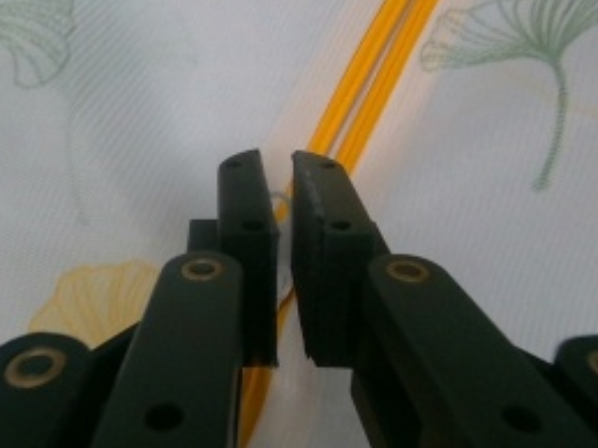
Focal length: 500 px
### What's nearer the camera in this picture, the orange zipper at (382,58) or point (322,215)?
Point (322,215).

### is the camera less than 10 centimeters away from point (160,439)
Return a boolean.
True

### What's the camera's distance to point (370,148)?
11.9 centimeters.

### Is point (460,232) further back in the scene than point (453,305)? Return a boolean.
True

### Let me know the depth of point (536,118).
12.8 centimeters.

